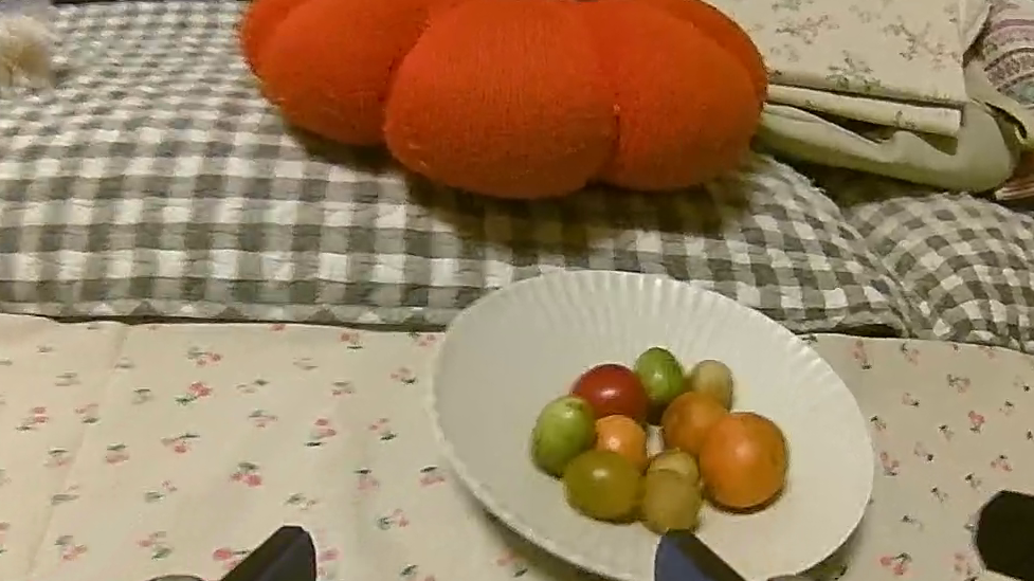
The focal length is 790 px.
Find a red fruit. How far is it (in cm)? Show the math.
Position in the image: (611, 388)
Opposite edges: (572, 388), (646, 396)
Size in pixels = sqrt((646 - 572)^2 + (396 - 388)^2) = 74 px
Real size: about 3.6 cm
Depth = focal length * real size / size in pixels = 790 * 3.6 / 74 = 38.4 cm
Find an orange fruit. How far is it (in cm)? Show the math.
Position in the image: (746, 456)
Opposite edges: (742, 412), (742, 509)
Size in pixels = 509 - 412 = 97 px
Real size: about 4.2 cm
Depth = focal length * real size / size in pixels = 790 * 4.2 / 97 = 34.2 cm
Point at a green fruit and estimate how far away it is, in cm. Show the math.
Position in the image: (563, 432)
Opposite edges: (534, 460), (588, 406)
Size in pixels = sqrt((588 - 534)^2 + (460 - 406)^2) = 76 px
Real size: about 3.3 cm
Depth = focal length * real size / size in pixels = 790 * 3.3 / 76 = 34.3 cm
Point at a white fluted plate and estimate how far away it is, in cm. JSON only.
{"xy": [517, 350], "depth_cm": 39.4}
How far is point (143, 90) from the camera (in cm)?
52.6
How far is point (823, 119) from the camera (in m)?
0.60
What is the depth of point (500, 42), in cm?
41.2
